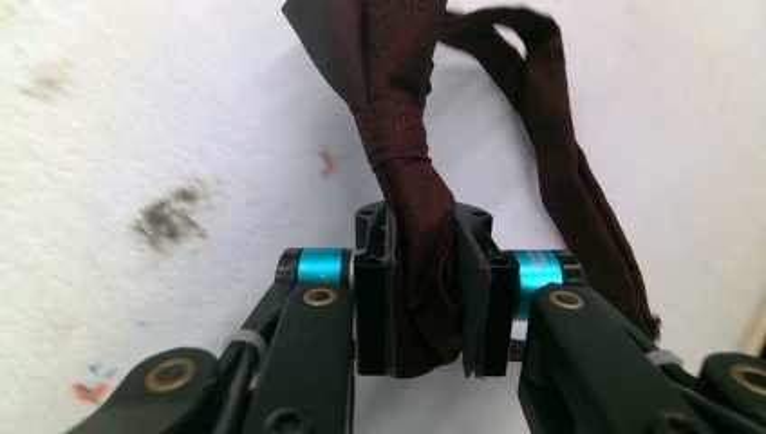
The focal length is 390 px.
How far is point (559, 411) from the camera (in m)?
0.066
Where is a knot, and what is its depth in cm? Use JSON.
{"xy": [389, 122], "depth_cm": 8.9}
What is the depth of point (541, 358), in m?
0.069
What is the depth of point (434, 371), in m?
0.123
